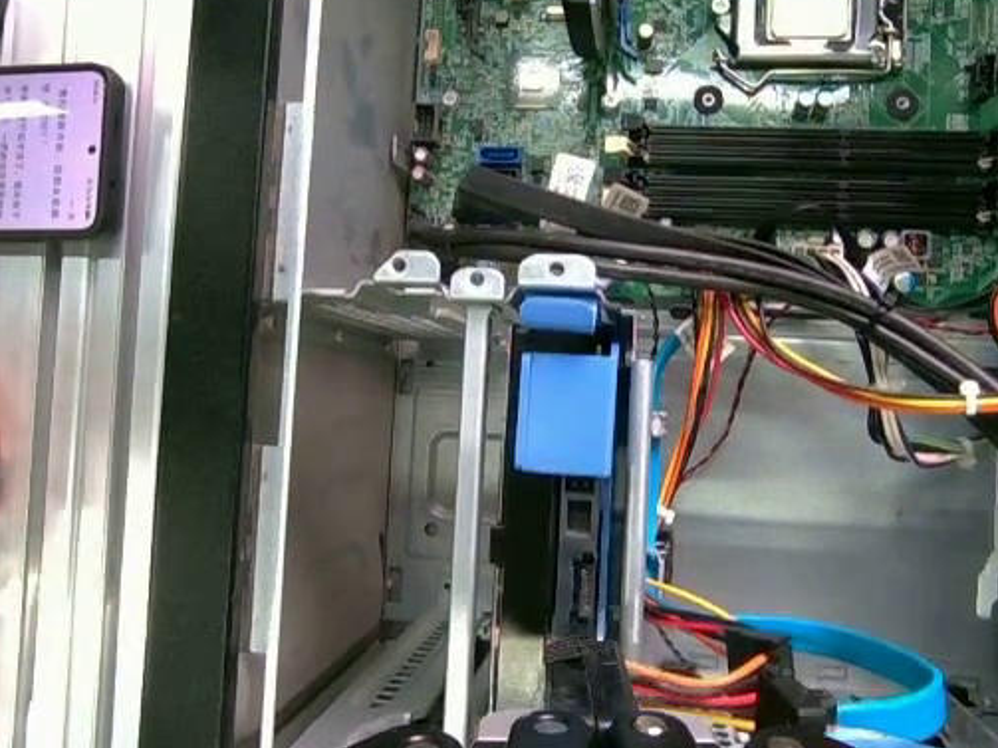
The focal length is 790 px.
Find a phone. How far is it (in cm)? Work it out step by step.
Pixel: (10, 147)
Endpoints: (14, 68), (14, 239)
Apparent size = 239 - 68 = 171 px
Physical size ≈ 7.9 cm
Depth = focal length * physical size / apparent size = 790 * 7.9 / 171 = 36.5 cm
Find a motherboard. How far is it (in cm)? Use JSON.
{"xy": [747, 54], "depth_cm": 30.9}
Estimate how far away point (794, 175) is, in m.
0.306
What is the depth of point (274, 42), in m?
0.171
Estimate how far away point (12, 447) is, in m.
0.360
